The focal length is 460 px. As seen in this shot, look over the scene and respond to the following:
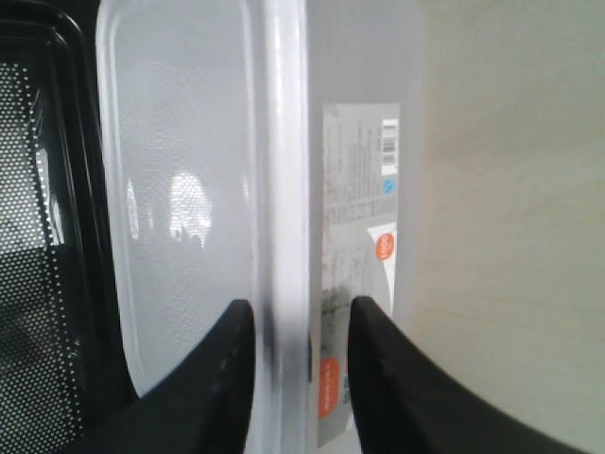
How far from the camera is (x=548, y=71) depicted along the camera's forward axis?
0.387 ft

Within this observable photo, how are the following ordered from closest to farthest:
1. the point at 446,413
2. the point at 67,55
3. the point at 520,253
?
the point at 446,413, the point at 520,253, the point at 67,55

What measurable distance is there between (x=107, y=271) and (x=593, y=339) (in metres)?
0.240

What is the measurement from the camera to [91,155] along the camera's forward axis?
10.07 inches

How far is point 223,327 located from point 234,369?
1.2 centimetres

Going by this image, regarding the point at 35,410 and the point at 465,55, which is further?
the point at 35,410

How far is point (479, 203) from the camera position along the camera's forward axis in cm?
13.9

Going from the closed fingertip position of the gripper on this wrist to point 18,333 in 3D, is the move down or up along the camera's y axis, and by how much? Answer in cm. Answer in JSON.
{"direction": "down", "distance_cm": 3.7}

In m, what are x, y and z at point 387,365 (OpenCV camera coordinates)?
(0.016, 0.029, 0.084)

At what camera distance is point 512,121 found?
0.418ft

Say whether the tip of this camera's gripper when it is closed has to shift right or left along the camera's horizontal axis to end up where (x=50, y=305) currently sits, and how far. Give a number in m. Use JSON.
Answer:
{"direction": "left", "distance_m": 0.138}

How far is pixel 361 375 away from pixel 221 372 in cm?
3.3

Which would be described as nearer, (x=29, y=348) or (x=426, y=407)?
(x=426, y=407)

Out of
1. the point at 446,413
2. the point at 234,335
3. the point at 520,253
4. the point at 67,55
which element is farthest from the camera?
the point at 67,55

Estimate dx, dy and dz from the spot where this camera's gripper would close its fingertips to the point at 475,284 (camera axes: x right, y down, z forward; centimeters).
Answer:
(5.5, -0.8, 2.7)

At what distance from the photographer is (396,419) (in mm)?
72

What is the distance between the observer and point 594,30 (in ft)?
0.354

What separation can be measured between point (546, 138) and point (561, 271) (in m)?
0.035

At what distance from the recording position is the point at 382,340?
93 mm

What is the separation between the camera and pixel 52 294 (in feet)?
0.854

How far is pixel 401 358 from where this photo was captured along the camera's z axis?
0.086 m

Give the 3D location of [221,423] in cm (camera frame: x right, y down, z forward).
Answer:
(-1.2, 3.4, 7.4)

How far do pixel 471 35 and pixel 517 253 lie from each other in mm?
63

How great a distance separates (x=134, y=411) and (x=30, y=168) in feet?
0.708

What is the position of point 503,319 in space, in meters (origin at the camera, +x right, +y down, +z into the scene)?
(0.061, 0.034, 0.142)

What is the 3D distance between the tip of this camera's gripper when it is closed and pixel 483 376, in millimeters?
71

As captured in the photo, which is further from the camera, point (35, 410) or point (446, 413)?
point (35, 410)
